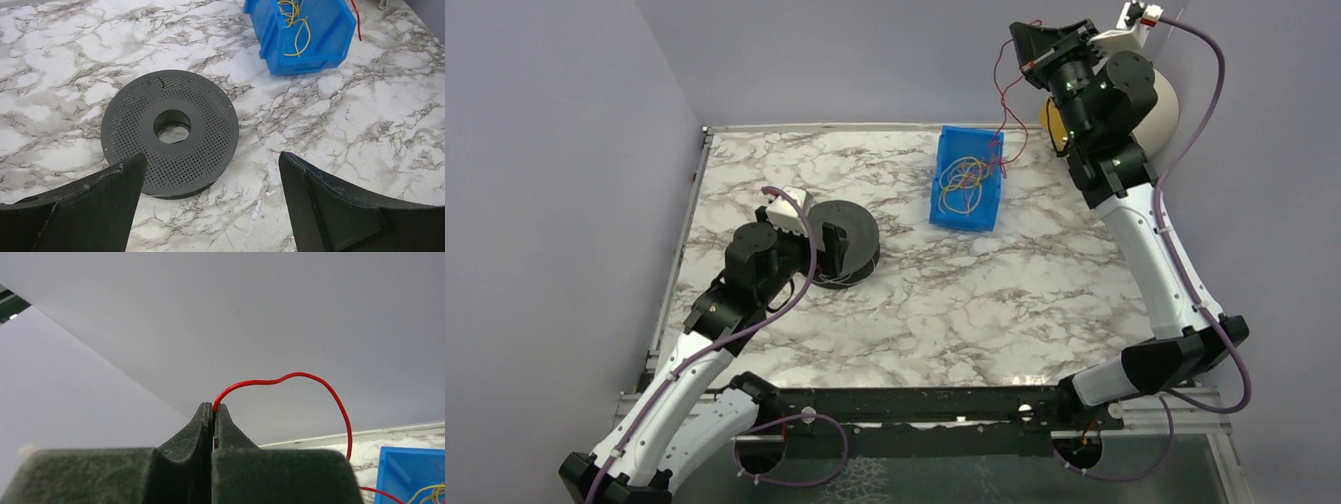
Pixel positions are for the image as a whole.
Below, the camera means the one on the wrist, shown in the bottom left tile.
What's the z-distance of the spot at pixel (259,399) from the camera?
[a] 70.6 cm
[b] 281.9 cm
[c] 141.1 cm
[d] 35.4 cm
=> a
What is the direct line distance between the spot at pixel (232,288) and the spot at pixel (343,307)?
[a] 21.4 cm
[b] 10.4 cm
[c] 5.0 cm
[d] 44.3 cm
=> a
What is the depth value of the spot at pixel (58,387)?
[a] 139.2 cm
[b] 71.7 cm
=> b
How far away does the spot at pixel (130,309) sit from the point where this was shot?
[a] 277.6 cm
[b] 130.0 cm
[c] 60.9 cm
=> c
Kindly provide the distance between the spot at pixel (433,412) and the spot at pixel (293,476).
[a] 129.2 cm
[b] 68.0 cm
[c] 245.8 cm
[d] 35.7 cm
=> b
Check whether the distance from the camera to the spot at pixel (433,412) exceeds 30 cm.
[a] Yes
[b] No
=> a
